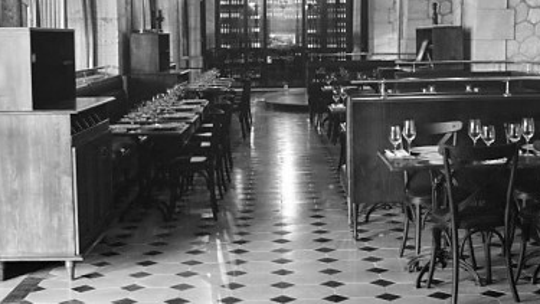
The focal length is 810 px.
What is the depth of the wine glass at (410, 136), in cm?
557.8
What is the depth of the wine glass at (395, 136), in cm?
544.5
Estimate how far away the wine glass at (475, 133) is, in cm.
537.5
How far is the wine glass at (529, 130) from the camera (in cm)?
541.4
